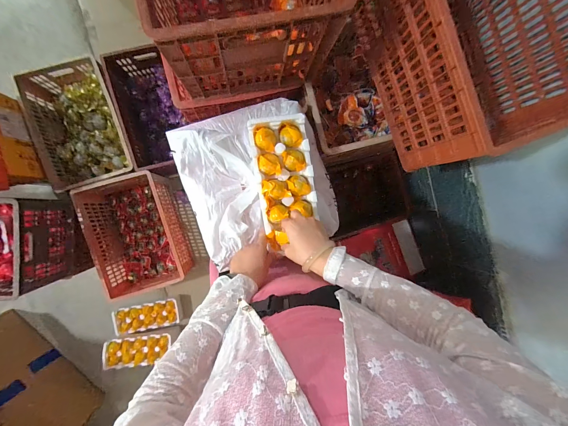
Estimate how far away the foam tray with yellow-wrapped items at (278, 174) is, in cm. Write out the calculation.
Opposite edges: (267, 118), (286, 244)
Actual size ≈ 27.1 cm
Size in the image = sqrt((286 - 267)^2 + (244 - 118)^2) = 127 px
Focal length ≈ 260 px
Distance from the camera = focal length * actual size / size in the image = 260 * 27.1 / 127 = 55.5 cm
